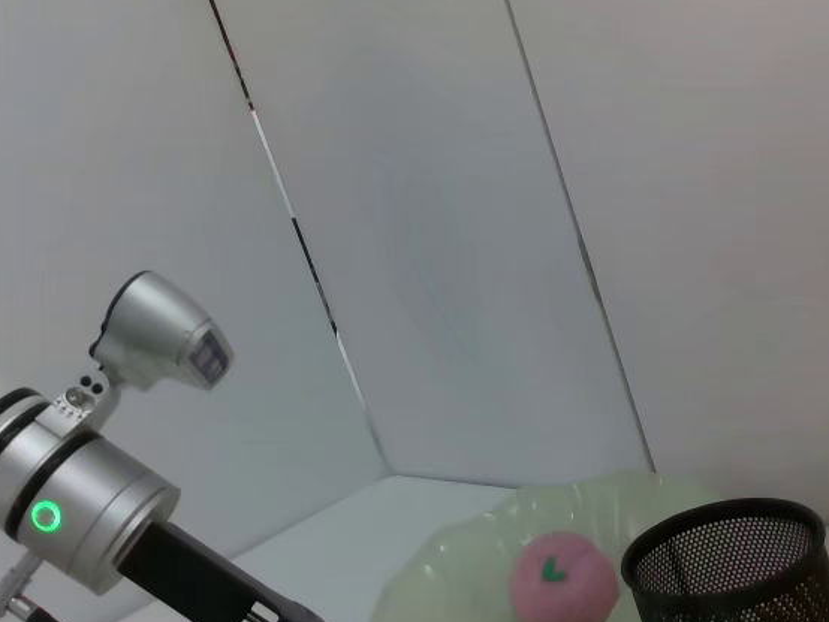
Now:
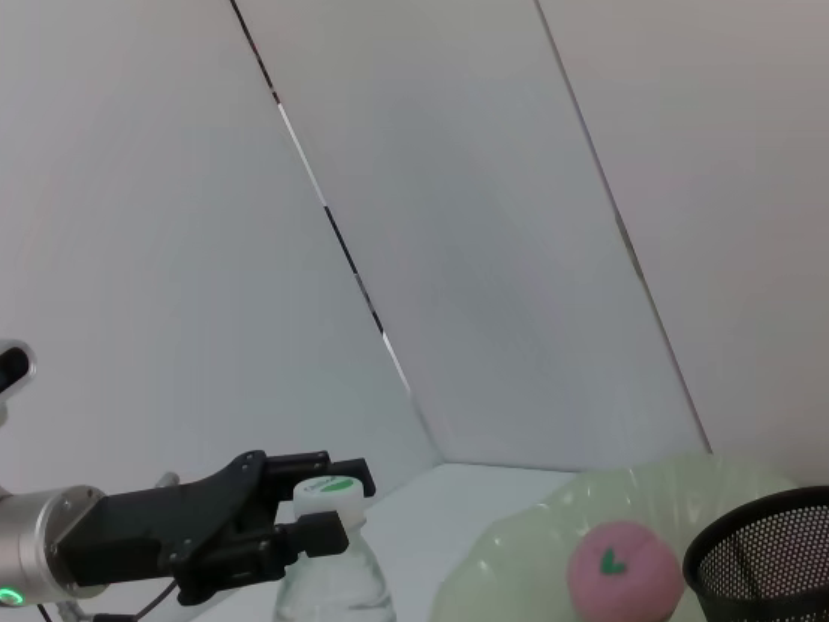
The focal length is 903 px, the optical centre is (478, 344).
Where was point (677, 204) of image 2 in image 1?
[634, 232]
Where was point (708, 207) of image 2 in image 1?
[663, 237]
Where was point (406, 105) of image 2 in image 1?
[380, 121]
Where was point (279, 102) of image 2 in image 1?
[253, 110]
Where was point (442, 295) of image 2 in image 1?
[402, 308]
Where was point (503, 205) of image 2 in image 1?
[468, 224]
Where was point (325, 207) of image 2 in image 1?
[293, 218]
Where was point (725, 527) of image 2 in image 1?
[661, 533]
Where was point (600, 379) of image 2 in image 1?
[551, 398]
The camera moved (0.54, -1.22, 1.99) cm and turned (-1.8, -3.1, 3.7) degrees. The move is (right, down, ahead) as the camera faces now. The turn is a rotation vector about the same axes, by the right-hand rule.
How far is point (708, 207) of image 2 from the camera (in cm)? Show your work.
In image 1: (663, 237)
Lens distortion: small
With the camera's turn undone = (663, 237) rotated by (1.8, 3.1, -3.7) degrees = (707, 193)
Shift in y = 193 - 207 = -14 px
Pixels from centre = 193 - 344 = -151 px
Depth = (focal length · move down - pixels from centre · move ahead) / shift = (903 · (-1.22) - (-151) · 1.99) / (-14) = (-1101.66 - (-300.49)) / (-14) = -801.17 / (-14) = 57.2 cm
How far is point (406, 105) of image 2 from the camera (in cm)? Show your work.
In image 1: (380, 121)
Lens distortion: small
With the camera's turn undone = (380, 121) rotated by (1.8, 3.1, -3.7) degrees = (413, 97)
Shift in y = 97 - 105 = -8 px, too small to triangulate
Depth ≈ 75.9 cm
